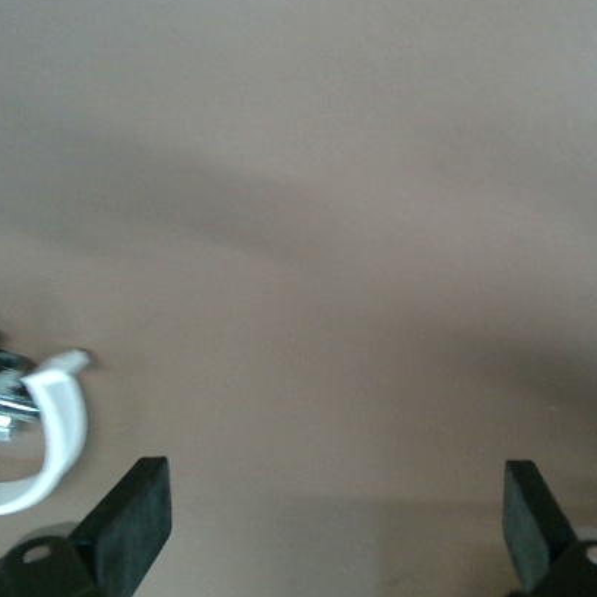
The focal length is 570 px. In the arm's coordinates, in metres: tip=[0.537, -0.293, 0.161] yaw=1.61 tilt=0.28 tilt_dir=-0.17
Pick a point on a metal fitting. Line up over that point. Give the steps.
Metal fitting: at (0, 432)
Going straight down, the gripper lands at: (370, 281)
Gap right in the picture: about -0.238 m
Gap up in the picture: about -0.101 m
Picture right, in the arm's axes = (cos(yaw), sin(yaw)) = (cos(1.61), sin(1.61)) = (-0.039, 0.999)
Picture up, in the arm's axes = (-sin(yaw), cos(yaw)) = (-0.999, -0.039)
Move = gap right * picture right + gap up * picture up = -0.238 * (-0.039, 0.999) + (-0.101) * (-0.999, -0.039) = (0.110, -0.234) m
Target = tip + move = (0.537, -0.293) + (0.110, -0.234) = (0.647, -0.527) m
Distance to move = sqrt(0.110^2 + (-0.234)^2) = 0.259 m
Already lined up (within 0.02 m)? 0.259 >= 0.02, so no
